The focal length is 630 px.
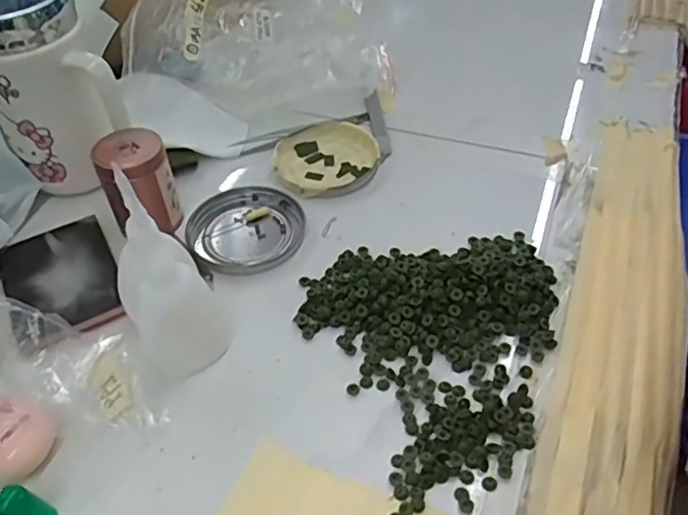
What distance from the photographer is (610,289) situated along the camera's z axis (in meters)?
0.38

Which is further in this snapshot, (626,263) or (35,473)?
(626,263)

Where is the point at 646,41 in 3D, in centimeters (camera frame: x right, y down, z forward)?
(29.1, -20.7, 60.5)

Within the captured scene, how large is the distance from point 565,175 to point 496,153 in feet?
0.18

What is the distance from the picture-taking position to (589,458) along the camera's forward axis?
12.15 inches

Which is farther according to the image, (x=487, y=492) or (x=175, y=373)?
(x=175, y=373)

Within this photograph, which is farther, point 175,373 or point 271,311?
point 271,311

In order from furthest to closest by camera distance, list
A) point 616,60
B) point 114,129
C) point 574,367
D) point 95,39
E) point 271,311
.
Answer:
point 616,60 > point 95,39 > point 114,129 > point 271,311 > point 574,367

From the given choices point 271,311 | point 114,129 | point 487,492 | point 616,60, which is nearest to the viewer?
point 487,492

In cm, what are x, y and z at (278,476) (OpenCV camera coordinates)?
(-3.2, 10.9, 31.4)

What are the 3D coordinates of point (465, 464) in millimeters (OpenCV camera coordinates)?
(60, 102, 312)

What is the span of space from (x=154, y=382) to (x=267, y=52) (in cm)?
31.0

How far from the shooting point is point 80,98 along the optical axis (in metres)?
0.41

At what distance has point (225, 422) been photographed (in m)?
0.34

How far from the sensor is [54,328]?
0.34m

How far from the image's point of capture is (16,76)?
15.75 inches

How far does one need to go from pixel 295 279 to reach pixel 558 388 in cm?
17.0

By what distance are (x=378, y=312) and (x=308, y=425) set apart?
7.8 cm

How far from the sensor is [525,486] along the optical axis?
304mm

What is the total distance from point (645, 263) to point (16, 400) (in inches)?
14.66

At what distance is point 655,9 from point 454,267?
471 millimetres

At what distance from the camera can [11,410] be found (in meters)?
0.32

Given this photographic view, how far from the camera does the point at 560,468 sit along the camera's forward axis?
305 mm
